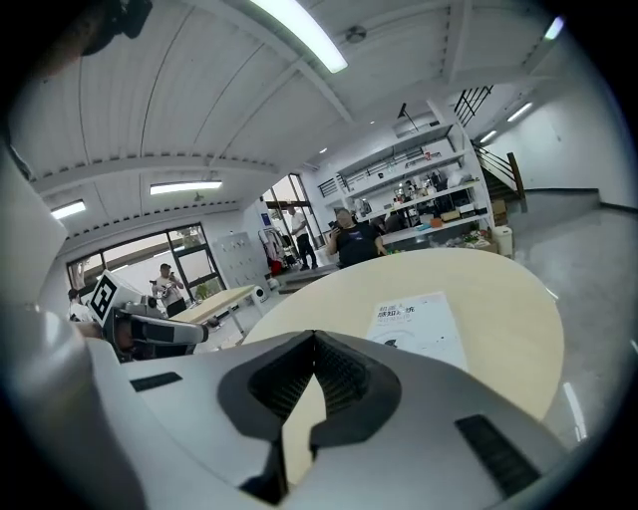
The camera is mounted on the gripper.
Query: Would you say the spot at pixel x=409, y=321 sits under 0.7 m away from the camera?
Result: yes
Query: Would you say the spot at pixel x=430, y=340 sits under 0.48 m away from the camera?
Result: yes
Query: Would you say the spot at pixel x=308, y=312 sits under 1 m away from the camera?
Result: yes
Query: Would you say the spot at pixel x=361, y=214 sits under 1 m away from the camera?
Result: no
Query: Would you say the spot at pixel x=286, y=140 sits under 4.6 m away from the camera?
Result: yes
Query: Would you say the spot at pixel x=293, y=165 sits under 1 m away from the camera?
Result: no
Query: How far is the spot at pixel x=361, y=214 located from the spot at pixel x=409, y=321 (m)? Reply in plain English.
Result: ~2.22 m
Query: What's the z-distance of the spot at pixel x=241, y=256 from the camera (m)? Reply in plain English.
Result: 3.64 m or so.
